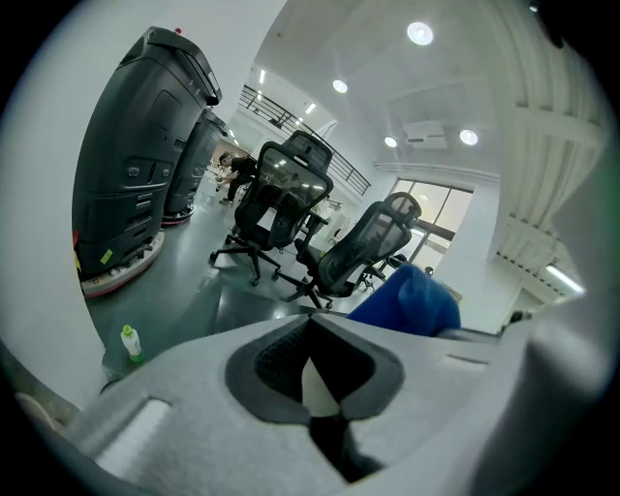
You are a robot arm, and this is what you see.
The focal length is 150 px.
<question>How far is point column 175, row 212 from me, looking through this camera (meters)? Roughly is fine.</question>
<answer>0.99 m.</answer>
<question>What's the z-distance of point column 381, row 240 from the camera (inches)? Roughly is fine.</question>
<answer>34 in.</answer>
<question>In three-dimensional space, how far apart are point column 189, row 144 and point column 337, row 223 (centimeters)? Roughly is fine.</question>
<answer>470 cm.</answer>
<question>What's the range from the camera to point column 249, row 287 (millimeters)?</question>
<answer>1056 mm.</answer>
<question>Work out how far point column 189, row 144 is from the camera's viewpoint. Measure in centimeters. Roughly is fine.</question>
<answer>77 cm.</answer>
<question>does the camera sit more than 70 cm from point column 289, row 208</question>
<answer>Yep.</answer>
